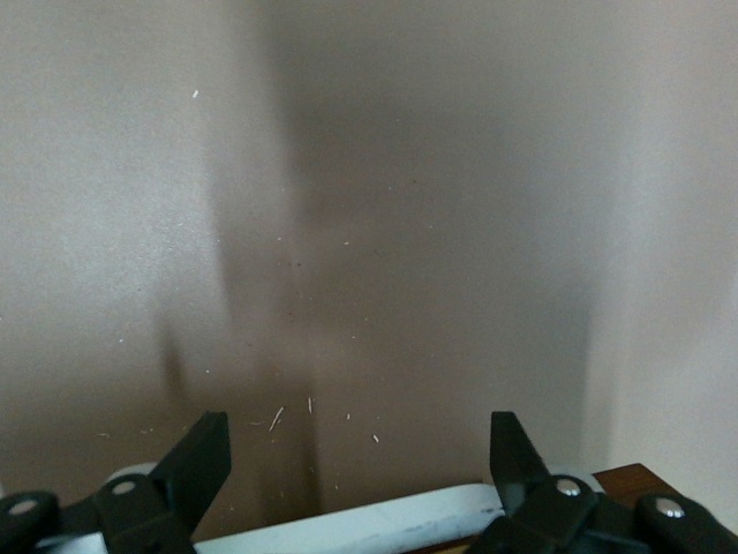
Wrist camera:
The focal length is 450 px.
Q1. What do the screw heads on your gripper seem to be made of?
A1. Shiny metal

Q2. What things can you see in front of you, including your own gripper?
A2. Black gripper fingers, white bar, brown wood-like piece, greyish-brown surface with pale specks

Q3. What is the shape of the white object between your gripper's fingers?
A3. It is a long bar with a rounded end.

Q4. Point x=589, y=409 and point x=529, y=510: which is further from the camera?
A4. point x=589, y=409

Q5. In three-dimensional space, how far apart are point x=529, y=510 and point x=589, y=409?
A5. 25.5 cm

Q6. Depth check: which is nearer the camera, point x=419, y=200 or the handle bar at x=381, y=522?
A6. the handle bar at x=381, y=522

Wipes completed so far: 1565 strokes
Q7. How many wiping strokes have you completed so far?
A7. 1565 strokes

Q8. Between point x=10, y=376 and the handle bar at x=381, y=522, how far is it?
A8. 21.4 cm

